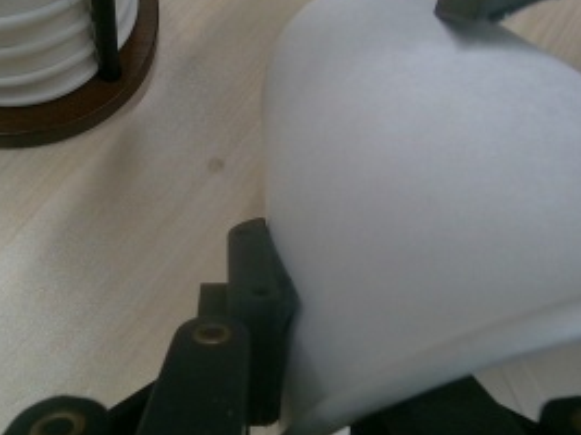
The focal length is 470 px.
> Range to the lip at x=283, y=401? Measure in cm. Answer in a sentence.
From where the picture was taken, the lip at x=283, y=401 is about 8.1 centimetres away.
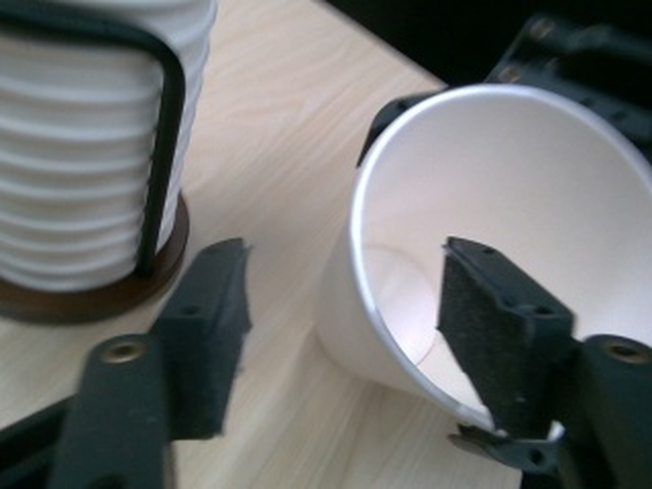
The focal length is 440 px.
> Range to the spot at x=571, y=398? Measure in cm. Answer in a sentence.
From where the picture was taken, the spot at x=571, y=398 is about 6.9 centimetres away.
